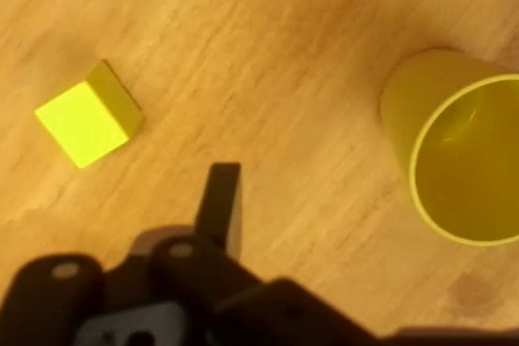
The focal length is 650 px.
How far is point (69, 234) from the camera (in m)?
0.340
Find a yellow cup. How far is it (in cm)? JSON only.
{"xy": [491, 161], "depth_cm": 32.3}
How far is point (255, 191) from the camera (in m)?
0.347
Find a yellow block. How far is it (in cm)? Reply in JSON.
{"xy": [90, 116], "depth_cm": 29.1}
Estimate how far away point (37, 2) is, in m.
0.298
